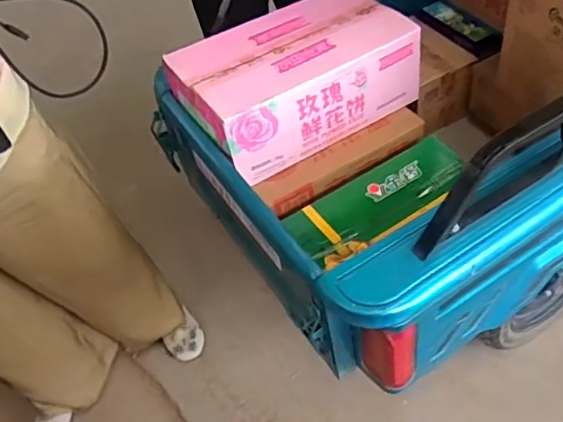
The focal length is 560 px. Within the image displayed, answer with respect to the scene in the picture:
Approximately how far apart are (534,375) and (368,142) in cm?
68.6

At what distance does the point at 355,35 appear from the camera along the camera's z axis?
3.738 ft

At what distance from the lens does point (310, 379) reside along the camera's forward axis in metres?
1.438

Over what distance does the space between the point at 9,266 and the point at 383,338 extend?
0.700m

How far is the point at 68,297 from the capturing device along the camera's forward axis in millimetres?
1251

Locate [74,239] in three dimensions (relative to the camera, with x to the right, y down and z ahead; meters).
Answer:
(-0.381, 0.054, 1.129)

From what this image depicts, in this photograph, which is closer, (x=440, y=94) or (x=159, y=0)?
(x=440, y=94)

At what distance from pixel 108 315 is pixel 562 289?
40.93 inches

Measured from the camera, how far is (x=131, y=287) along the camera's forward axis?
1318 mm

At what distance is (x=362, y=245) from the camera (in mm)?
1028

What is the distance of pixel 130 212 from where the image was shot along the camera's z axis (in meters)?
1.559

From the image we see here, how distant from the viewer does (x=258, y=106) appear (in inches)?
40.64

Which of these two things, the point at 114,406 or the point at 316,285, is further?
the point at 114,406

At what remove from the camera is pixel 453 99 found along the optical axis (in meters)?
1.350

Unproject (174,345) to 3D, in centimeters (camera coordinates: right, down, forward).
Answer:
(-26.5, 34.2, 149.4)

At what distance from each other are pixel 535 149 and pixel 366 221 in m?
0.352

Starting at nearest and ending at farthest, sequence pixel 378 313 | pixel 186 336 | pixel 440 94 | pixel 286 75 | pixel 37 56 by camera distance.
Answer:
1. pixel 378 313
2. pixel 37 56
3. pixel 286 75
4. pixel 440 94
5. pixel 186 336

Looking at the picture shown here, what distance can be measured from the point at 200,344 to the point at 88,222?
543 millimetres

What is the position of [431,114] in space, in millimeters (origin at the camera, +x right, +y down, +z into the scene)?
(378, -243, 1370)

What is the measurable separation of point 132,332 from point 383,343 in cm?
77.2

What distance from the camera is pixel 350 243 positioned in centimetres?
102.9

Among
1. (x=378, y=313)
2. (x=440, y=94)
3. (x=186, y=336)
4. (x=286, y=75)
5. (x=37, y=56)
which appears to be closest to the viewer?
(x=378, y=313)

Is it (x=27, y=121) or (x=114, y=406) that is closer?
(x=27, y=121)
